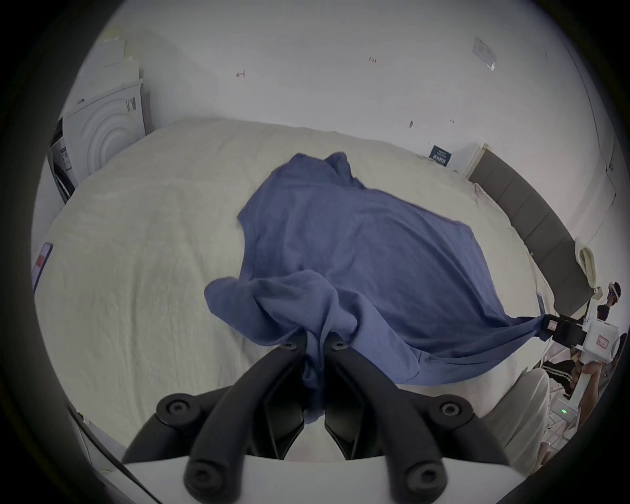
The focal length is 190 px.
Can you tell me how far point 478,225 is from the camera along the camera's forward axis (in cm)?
53.7

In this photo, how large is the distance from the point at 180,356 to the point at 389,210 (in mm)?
478

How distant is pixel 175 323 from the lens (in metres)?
0.184

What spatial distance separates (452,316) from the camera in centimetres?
27.2

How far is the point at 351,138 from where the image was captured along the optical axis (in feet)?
2.654

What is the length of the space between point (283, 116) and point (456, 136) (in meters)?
1.107

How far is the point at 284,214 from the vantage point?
33.0 centimetres

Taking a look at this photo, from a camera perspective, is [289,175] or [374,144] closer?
[289,175]

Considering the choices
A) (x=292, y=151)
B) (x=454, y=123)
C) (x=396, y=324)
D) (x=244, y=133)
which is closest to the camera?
(x=396, y=324)

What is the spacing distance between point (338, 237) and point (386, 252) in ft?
0.313

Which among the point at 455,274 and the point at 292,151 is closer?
the point at 455,274

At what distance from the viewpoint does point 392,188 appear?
509mm

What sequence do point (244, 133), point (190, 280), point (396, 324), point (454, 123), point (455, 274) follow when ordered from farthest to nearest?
point (454, 123), point (244, 133), point (455, 274), point (396, 324), point (190, 280)

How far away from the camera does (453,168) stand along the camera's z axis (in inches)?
40.30

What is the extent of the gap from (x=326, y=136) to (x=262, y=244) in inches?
28.20

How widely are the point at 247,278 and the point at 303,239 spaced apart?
0.361 feet

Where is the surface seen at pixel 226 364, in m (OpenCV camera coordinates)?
(-0.103, 0.130, 0.174)

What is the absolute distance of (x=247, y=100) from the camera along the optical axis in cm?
72.4

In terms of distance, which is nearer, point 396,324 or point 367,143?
point 396,324

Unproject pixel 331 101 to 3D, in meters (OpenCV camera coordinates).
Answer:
(0.082, -0.792, 0.761)

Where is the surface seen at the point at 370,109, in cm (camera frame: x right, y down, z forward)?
(30.1, -78.0, 78.9)

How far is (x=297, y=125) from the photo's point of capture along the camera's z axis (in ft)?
2.821
